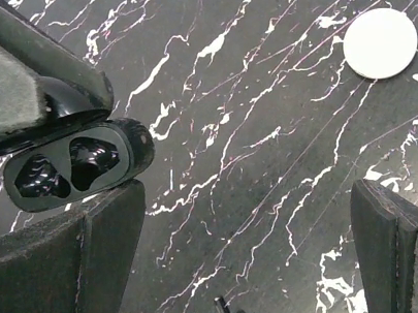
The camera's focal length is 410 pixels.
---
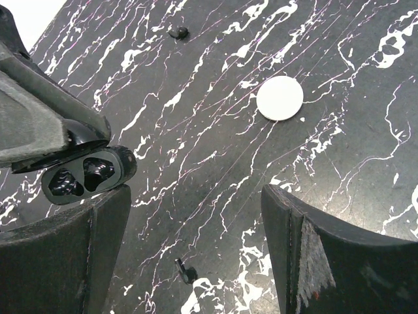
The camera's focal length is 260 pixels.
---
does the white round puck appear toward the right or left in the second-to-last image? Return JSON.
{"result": "right"}
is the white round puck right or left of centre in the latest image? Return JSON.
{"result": "right"}
